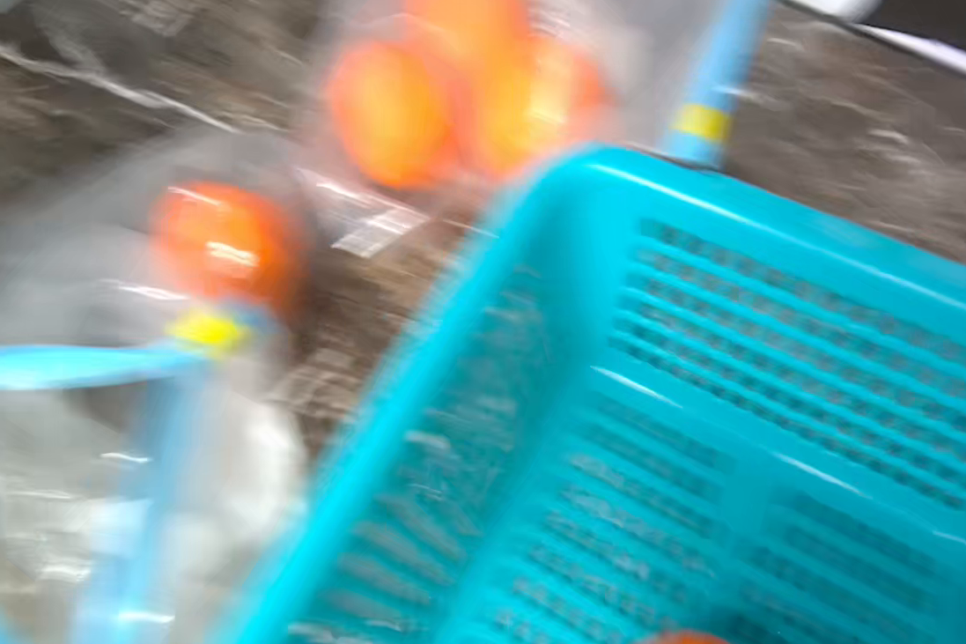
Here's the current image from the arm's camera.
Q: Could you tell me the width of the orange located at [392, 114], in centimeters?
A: approx. 6.7 centimeters
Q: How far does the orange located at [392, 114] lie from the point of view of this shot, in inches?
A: approx. 12.3 inches
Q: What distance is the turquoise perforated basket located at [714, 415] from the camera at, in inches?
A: approx. 11.4 inches
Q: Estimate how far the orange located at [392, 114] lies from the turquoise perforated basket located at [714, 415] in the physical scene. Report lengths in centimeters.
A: approx. 22.0 centimeters
